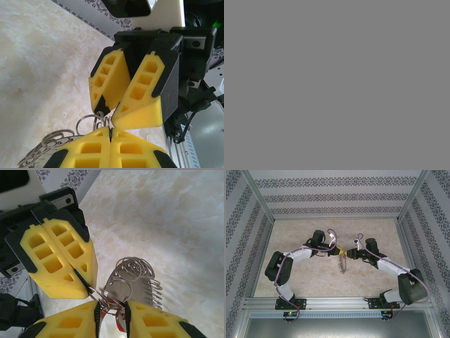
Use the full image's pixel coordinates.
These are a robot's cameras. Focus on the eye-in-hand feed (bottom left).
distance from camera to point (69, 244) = 10.6 centimetres
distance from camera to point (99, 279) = 34.1 centimetres
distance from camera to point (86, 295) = 9.9 centimetres
